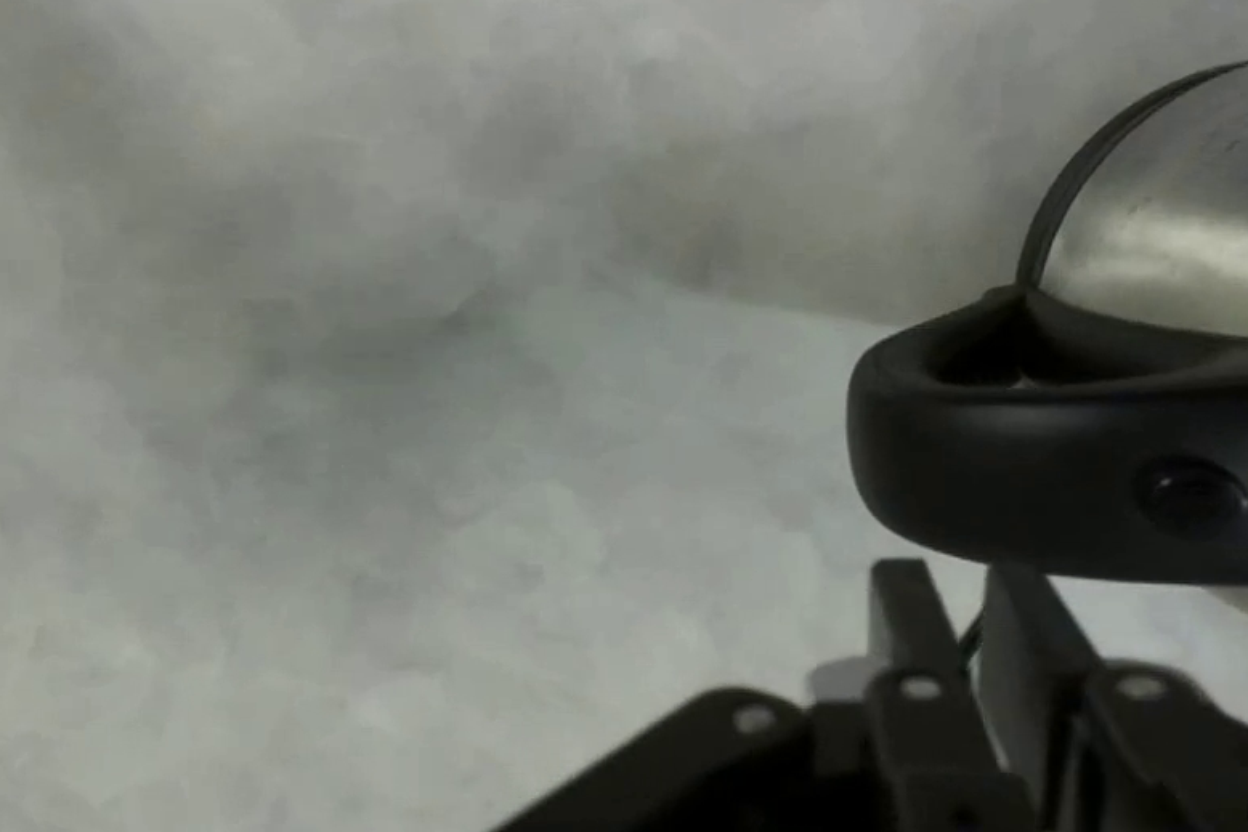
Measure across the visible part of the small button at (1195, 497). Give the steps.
Physical size ≈ 1.9 cm
Edges: (1135, 483), (1245, 510)
Size in pixels = sqrt((1245 - 1135)^2 + (510 - 483)^2) = 113 px
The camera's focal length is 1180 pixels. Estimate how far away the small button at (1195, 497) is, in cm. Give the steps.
Distance = focal length * physical size / size in pixels = 1180 * 1.9 / 113 = 19.8 cm
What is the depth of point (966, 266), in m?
0.419
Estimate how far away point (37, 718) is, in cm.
51.1
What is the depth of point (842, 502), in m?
0.450
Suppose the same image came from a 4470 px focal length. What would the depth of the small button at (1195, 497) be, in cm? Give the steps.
Distance = focal length * physical size / size in pixels = 4470 * 1.9 / 113 = 75.2 cm
